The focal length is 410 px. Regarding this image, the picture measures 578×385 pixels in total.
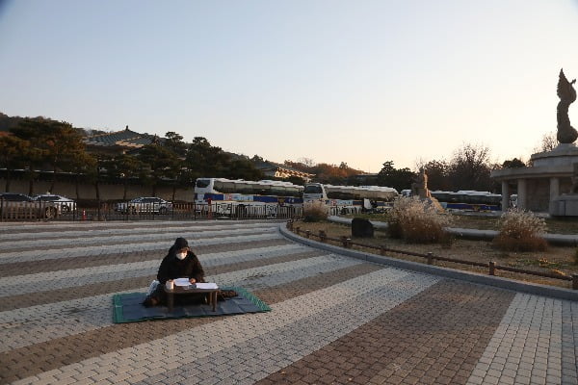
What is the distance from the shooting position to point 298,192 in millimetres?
35062

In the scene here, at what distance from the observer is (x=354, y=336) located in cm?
524

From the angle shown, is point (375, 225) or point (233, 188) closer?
point (375, 225)

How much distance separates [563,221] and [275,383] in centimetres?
1854

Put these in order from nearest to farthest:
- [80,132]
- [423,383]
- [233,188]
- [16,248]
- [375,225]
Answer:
[423,383], [16,248], [375,225], [233,188], [80,132]

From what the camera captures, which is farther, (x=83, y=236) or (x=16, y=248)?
(x=83, y=236)

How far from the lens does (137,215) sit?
26.4 metres

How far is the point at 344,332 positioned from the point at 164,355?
230 centimetres

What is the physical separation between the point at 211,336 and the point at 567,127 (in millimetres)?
26432

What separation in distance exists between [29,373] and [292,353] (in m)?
2.61

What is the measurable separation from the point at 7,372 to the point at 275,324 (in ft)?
9.97

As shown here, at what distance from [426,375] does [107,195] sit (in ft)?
125

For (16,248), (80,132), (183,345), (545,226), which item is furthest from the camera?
(80,132)

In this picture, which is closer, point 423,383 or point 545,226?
point 423,383

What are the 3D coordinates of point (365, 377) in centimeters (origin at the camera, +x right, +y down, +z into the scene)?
(76, 184, 405)

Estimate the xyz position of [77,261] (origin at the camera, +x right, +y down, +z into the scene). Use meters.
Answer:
(-5.23, 1.70, 10.08)

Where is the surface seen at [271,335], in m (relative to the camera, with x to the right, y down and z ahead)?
(-0.23, 1.82, 5.19)

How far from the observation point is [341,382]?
3.93m

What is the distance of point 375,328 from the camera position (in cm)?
556

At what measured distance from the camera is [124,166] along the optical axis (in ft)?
112

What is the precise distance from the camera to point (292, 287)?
7.95m

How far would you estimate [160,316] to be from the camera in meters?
5.67

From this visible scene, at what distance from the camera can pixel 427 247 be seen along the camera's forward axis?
12883 mm
